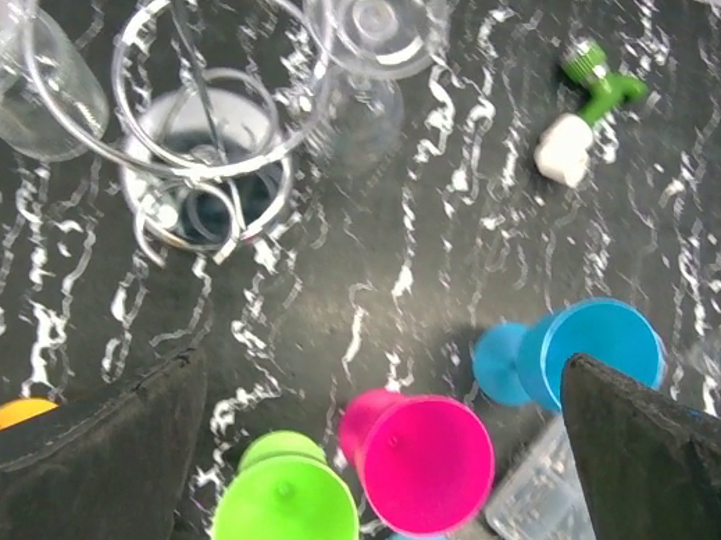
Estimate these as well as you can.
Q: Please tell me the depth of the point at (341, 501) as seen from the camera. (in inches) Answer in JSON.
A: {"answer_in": 13.9}
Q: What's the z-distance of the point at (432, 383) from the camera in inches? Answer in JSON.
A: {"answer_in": 20.9}
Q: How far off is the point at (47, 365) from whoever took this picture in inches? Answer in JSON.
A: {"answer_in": 19.4}
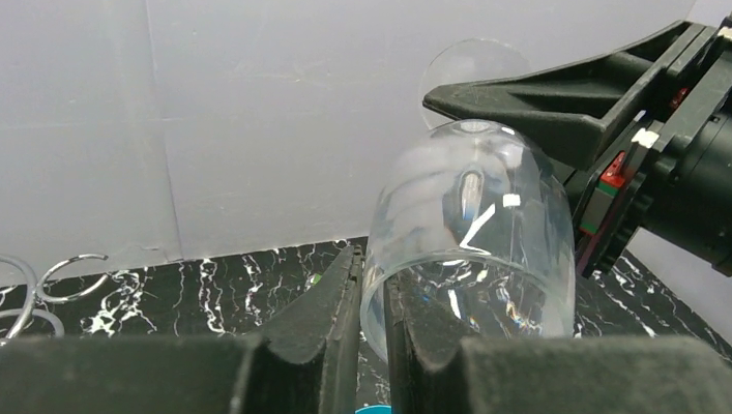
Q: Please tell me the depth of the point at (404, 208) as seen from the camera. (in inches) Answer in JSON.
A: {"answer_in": 5.4}
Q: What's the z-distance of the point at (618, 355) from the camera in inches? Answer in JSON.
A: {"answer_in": 1.3}
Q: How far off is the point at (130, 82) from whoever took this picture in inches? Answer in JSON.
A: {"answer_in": 20.4}
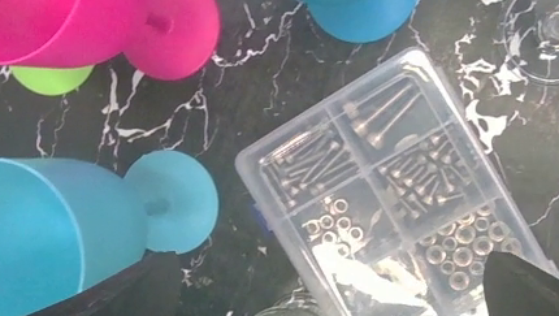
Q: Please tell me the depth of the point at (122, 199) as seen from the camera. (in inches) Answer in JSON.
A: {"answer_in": 11.4}
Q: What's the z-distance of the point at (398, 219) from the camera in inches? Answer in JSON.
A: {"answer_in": 13.2}
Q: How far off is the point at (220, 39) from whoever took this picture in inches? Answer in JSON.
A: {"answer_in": 15.5}
